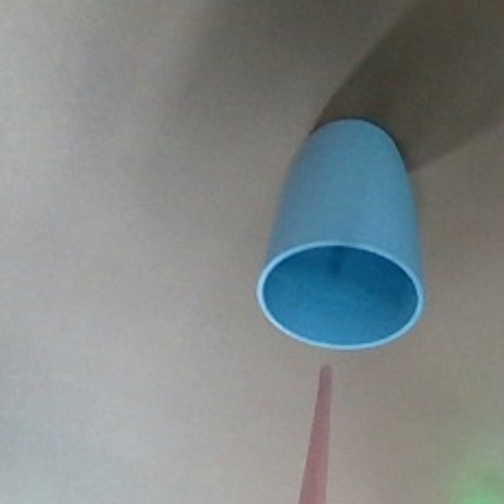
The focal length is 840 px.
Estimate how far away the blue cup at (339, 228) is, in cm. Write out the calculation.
True span ≈ 11.7 cm
Edges: (339, 120), (339, 348)
Apparent span = 348 - 120 = 228 px
Distance = focal length * true span / apparent span = 840 * 11.7 / 228 = 43.1 cm
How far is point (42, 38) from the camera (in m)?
0.41
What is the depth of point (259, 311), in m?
0.56
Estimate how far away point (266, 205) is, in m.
0.49
